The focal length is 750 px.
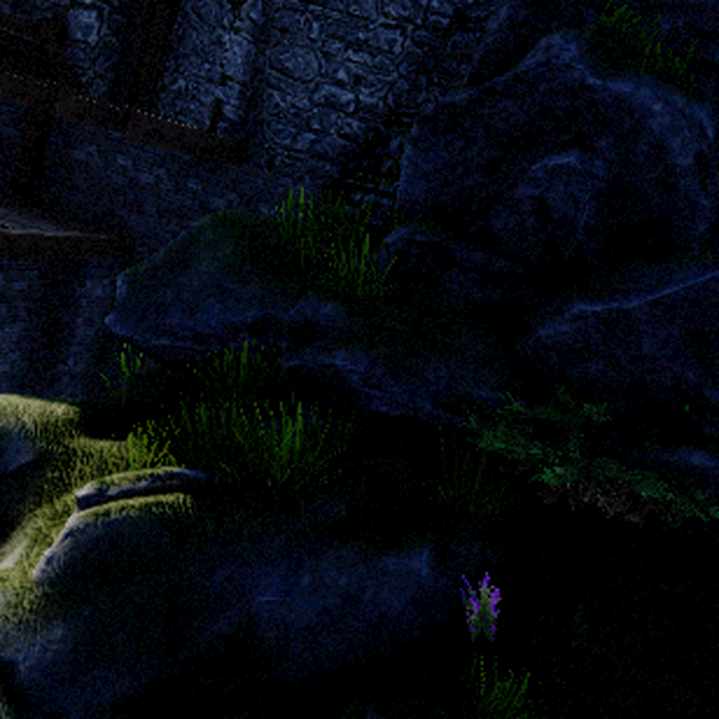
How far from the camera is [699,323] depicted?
6.97m

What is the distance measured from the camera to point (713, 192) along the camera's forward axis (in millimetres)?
8301

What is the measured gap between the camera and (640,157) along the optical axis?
26.9ft

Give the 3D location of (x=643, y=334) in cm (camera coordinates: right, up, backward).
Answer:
(290, 26, -718)

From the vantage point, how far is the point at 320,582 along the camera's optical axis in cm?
646

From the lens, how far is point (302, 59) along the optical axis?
13544 mm

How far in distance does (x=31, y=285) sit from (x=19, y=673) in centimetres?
938

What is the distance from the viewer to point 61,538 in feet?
21.3

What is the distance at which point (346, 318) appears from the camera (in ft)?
27.4

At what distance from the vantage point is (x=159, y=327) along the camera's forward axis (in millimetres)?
9036

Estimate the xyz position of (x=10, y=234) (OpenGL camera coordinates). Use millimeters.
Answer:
(-5073, 1905, -12204)

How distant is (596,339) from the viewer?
750cm

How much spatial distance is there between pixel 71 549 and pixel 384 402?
3.09 m

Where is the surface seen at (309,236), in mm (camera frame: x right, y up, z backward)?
(-528, 1525, -9385)
